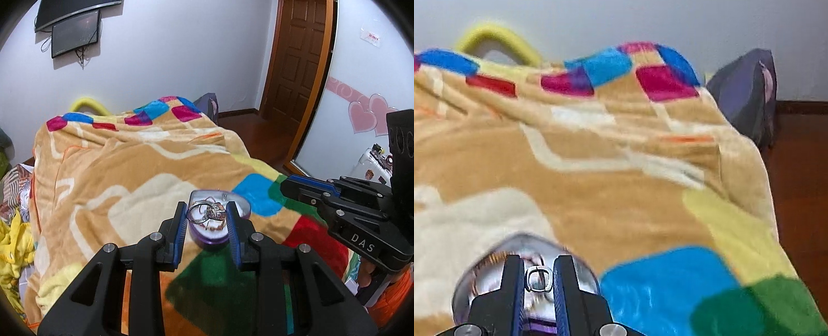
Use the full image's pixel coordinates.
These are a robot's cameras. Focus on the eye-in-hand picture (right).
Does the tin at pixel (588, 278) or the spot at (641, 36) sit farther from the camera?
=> the spot at (641, 36)
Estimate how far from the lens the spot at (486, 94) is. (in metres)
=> about 0.601 metres
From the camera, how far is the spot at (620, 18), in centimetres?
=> about 133.6 centimetres
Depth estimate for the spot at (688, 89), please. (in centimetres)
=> about 66.9 centimetres
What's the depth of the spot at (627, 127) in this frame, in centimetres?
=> about 58.4 centimetres
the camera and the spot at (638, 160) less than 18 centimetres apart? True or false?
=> false
